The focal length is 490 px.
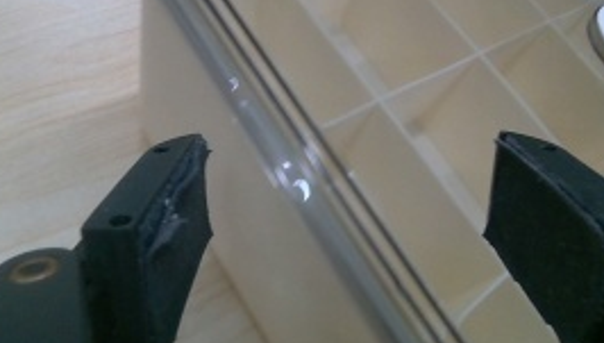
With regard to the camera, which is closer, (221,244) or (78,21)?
(221,244)

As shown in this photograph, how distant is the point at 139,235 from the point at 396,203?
4.54 inches

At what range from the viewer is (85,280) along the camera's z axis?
2.64 inches

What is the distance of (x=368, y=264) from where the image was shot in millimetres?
90

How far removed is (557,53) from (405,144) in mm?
113

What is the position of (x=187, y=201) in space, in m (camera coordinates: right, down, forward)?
(-0.020, 0.005, 0.087)

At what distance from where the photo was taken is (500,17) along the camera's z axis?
22.9 centimetres

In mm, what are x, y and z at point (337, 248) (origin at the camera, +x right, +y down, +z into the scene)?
(6, 14, 92)

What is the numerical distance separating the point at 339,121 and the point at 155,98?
0.057 m

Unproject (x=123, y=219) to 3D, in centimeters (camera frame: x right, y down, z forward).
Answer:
(-2.5, 0.7, 7.0)

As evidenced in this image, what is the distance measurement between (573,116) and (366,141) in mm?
116

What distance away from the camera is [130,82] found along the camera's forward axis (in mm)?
185

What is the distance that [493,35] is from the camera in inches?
9.20

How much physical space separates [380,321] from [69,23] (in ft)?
0.544

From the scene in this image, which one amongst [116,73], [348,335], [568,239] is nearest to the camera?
[568,239]

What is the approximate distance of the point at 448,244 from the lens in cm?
15.7

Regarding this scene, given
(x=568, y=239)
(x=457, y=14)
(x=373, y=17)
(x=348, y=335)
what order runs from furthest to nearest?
(x=457, y=14)
(x=373, y=17)
(x=348, y=335)
(x=568, y=239)

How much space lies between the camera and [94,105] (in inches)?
6.93

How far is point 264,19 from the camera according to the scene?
18.2 cm

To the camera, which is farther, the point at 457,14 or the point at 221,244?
the point at 457,14

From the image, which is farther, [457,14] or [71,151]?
[457,14]

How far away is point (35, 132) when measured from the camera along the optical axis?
164mm

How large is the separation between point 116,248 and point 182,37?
61 mm
